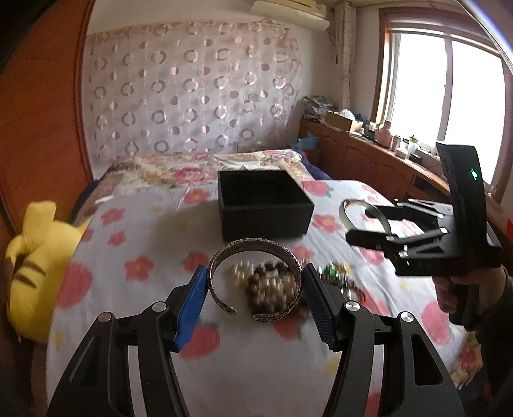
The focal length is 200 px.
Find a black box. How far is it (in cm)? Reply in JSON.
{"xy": [250, 191], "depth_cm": 36.3}
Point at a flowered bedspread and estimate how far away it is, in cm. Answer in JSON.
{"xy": [132, 174], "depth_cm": 95.7}
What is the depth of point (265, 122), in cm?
199.5
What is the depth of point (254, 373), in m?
0.136
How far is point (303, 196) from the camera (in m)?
0.296
